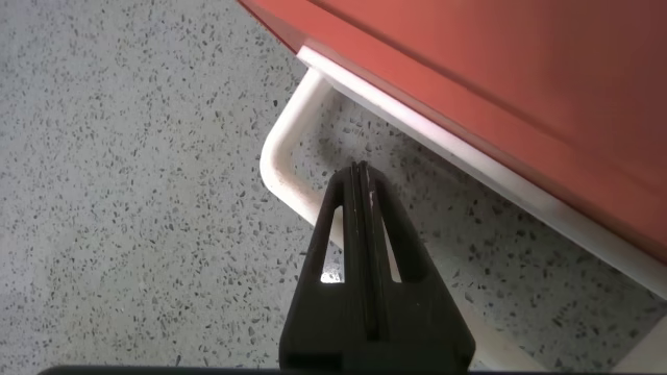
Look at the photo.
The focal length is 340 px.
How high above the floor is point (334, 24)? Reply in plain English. Point (334, 24) is 3.1 inches above the floor.
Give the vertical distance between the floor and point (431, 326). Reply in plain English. Relative to the floor, the height of point (431, 326) is 3.5 inches.
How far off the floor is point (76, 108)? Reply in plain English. Measured up from the floor, point (76, 108) is at 0.0 inches.
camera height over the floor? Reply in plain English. The lens's height over the floor is 6.4 inches.
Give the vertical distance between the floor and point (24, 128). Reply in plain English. Point (24, 128) is 0.0 inches above the floor.
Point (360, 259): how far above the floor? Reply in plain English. Point (360, 259) is 3.0 inches above the floor.
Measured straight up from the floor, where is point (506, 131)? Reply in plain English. Relative to the floor, the height of point (506, 131) is 3.1 inches.
